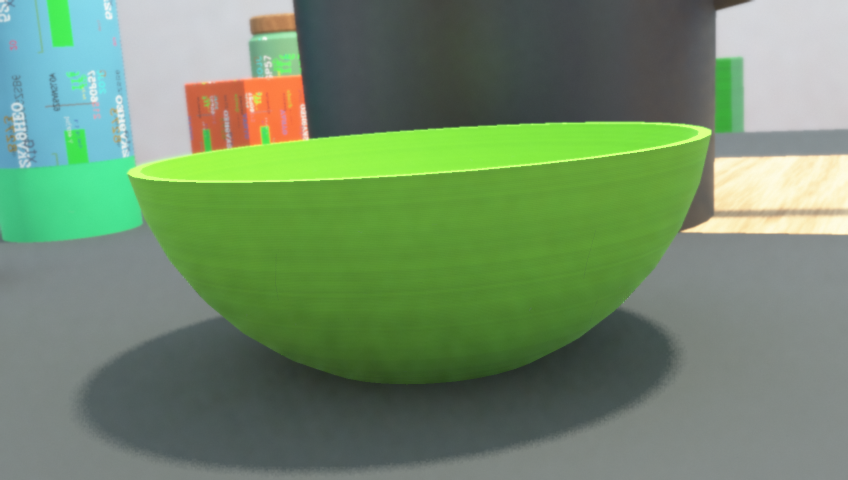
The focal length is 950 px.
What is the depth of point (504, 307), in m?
0.20
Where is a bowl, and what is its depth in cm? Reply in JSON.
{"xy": [425, 239], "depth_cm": 18.5}
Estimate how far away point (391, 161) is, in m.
0.32
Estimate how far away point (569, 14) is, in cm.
36.5
